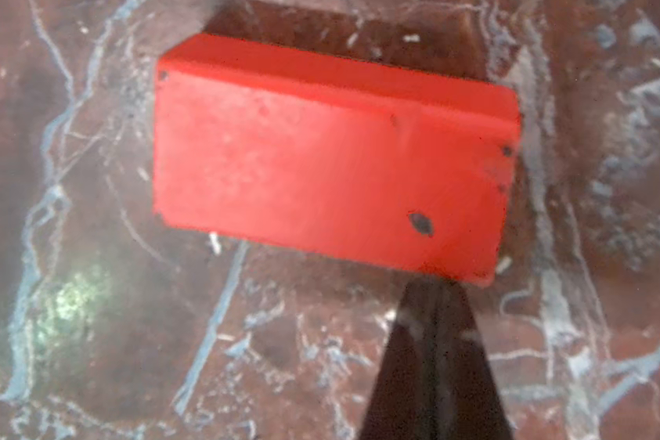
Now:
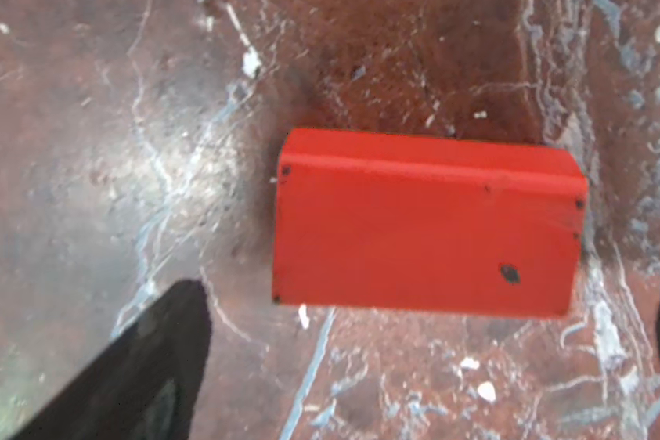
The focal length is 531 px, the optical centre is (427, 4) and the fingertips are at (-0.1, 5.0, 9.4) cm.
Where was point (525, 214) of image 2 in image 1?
[440, 157]
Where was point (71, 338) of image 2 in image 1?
out of view
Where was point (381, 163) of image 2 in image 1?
[271, 78]
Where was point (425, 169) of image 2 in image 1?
[321, 90]
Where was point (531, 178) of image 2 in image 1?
[447, 114]
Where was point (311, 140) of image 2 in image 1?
[205, 46]
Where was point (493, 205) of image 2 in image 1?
[401, 141]
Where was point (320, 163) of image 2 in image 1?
[201, 70]
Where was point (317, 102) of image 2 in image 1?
[225, 7]
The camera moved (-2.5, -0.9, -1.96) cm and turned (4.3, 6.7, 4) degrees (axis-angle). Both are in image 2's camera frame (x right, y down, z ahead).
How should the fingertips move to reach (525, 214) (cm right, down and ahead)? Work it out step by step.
Match in image 1: (440, 157)
Lens distortion: small
With the camera's turn undone = (440, 157) rotated by (-4.3, -6.7, -4) degrees = (390, 203)
Disparity in x = 390 - 525 = -135 px
Pixels from centre = 390 - 427 = -37 px
Depth = (focal length * move right - pixels from centre * move ahead) / disparity = (531 * (-2.5) - (-37) * (-1.96)) / (-135) = (-1327.5 - 72.52) / (-135) = -1400.02 / (-135) = 10.4 cm
Right of the camera ~ 1.9 cm
Down from the camera ~ 3.9 cm
From the fingertips = (right, down, depth) - fingertips = (1.9, 3.9, 10.4) - (-0.1, 5.0, 9.4) = (2.0, -1.1, 1.0) cm
Is that point where the fingertips would close? maybe
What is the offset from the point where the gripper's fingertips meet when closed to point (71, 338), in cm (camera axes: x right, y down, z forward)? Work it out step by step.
Match in image 1: out of view, so can't triangulate
Depth by eye ~ 11.8 cm
Right of the camera ~ -7.9 cm
Down from the camera ~ 7.0 cm
From the fingertips = (right, down, depth) - fingertips = (-7.9, 7.0, 11.8) - (-0.1, 5.0, 9.4) = (-7.8, 2.0, 2.4) cm
Is that point where the fingertips would close? no
